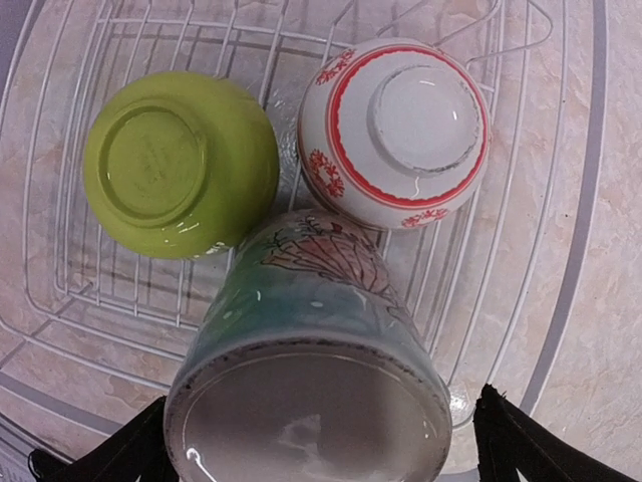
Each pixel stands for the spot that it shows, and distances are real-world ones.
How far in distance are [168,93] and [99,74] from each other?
12.5cm

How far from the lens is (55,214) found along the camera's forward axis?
220 millimetres

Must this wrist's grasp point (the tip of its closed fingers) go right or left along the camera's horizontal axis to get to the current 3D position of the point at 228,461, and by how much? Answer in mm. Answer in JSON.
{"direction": "left", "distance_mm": 23}

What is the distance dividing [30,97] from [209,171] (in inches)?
8.41

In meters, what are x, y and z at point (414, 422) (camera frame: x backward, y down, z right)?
(-0.072, 0.041, 0.021)

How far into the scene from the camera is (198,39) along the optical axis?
0.676 ft

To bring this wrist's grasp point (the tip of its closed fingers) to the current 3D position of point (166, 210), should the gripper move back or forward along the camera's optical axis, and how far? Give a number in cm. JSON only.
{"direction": "forward", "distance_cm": 5.7}

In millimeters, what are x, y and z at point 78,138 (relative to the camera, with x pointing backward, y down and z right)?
(-212, -77, -180)

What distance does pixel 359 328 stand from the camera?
0.249ft

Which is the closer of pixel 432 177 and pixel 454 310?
pixel 432 177

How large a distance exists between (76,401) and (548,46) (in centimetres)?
50.7

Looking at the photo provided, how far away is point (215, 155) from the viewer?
0.15 m

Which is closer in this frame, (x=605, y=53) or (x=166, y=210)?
(x=166, y=210)

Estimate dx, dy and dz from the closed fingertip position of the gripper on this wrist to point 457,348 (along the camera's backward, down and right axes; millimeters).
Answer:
(-156, 31, 103)

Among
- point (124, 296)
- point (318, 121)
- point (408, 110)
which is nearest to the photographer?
point (408, 110)

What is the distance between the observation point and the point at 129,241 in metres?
0.16

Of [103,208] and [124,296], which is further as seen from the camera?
[124,296]

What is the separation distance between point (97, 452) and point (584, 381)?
38.5 centimetres

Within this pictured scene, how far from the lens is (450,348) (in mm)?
250

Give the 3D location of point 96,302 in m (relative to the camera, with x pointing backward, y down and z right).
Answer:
(-0.233, 0.047, -0.173)

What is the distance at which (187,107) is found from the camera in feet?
0.47

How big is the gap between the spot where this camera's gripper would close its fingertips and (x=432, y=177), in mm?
111

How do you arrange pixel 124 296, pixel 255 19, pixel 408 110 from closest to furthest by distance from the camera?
pixel 408 110 → pixel 255 19 → pixel 124 296

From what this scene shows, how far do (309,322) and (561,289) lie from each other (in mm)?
267

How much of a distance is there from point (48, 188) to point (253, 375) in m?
0.26

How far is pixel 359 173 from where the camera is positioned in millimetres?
160

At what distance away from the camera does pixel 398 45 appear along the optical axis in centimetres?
15.2
